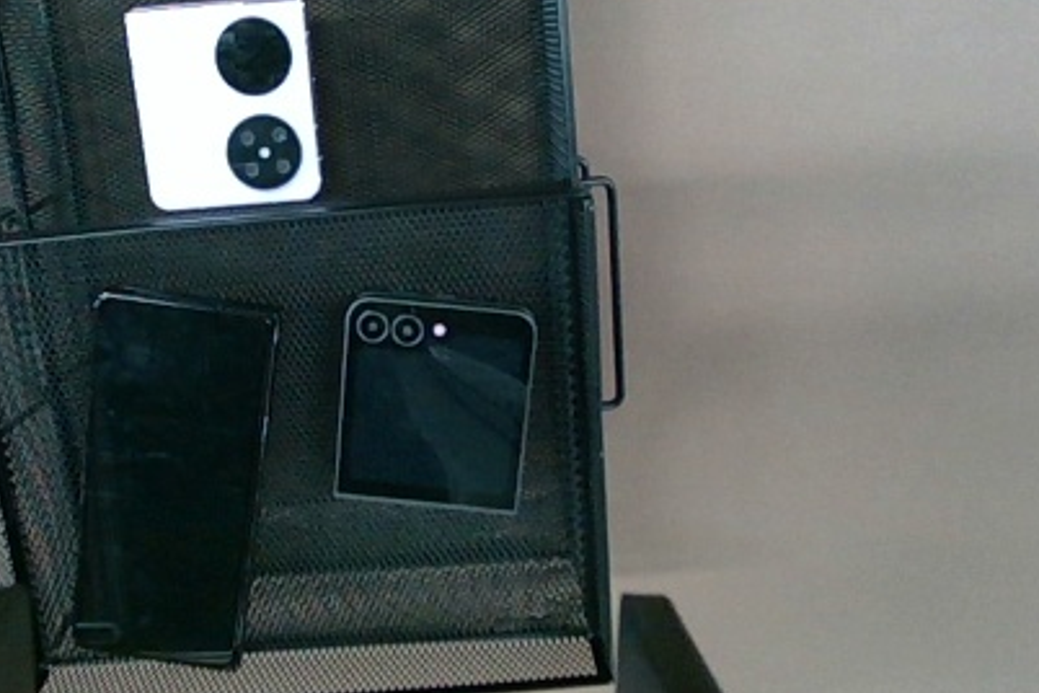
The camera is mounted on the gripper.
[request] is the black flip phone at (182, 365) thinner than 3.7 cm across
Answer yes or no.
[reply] No
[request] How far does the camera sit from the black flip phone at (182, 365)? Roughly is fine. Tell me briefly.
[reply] Around 39 cm.
